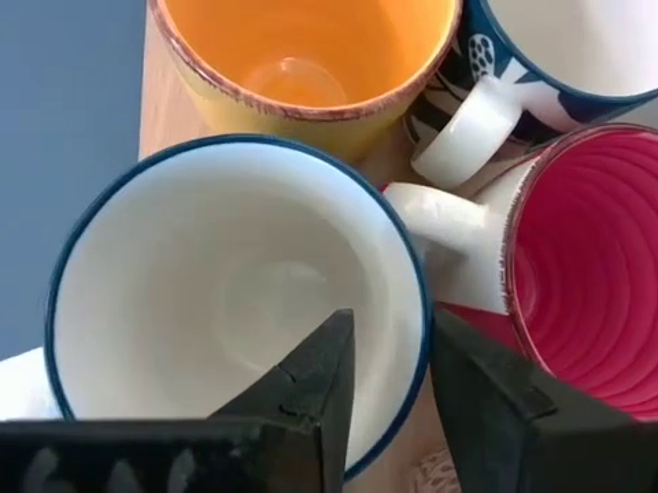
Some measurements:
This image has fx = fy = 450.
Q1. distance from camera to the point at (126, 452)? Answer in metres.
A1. approximately 0.036 m

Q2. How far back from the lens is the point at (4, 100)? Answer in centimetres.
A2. approximately 25.5 cm

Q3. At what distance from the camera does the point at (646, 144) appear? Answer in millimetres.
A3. approximately 130 mm

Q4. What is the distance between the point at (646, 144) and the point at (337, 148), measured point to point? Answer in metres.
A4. approximately 0.095 m

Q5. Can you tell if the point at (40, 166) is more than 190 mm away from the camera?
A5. yes

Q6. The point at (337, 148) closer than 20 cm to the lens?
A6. yes

